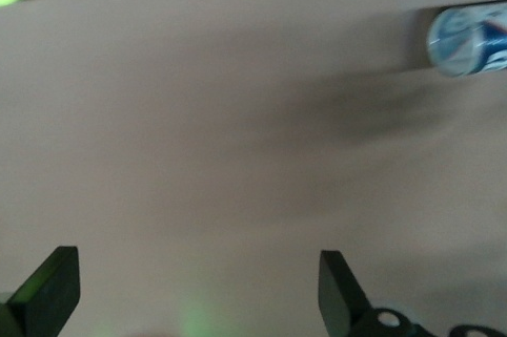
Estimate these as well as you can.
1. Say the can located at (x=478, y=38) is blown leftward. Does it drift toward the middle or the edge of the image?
The middle
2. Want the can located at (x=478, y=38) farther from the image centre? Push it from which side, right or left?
Left
